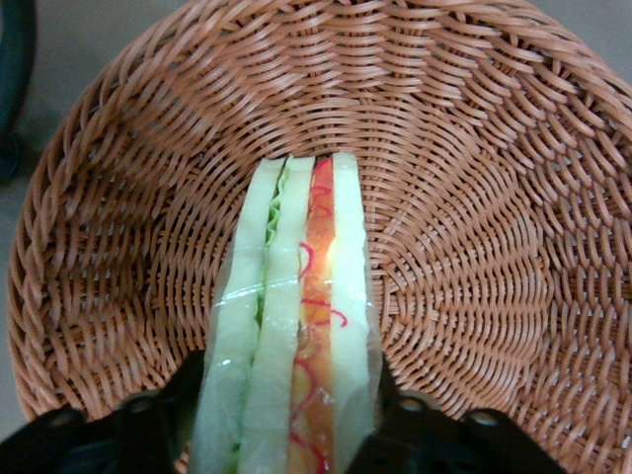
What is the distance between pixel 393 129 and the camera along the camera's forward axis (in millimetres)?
193

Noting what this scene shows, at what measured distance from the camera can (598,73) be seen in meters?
0.157

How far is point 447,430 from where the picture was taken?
0.107 m

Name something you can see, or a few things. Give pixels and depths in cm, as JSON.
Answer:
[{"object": "basket", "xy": [474, 148], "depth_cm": 19.8}]

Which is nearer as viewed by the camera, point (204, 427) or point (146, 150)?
point (204, 427)

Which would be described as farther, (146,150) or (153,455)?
(146,150)

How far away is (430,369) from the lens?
0.678 feet

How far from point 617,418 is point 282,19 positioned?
9.20 inches

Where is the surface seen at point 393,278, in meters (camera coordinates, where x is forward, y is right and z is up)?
(0.200, 0.039, -0.019)

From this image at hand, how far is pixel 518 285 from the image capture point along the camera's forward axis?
0.201m

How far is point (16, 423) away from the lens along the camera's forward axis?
0.701 ft

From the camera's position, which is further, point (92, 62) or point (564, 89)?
point (92, 62)

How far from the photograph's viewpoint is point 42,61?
7.72 inches

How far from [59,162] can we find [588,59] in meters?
0.218

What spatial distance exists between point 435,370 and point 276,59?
175 mm

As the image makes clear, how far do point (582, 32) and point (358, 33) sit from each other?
0.453 ft

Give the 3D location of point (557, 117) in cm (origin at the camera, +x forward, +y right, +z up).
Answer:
(17.4, 10.9, 5.7)

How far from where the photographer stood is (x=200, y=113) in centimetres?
17.6
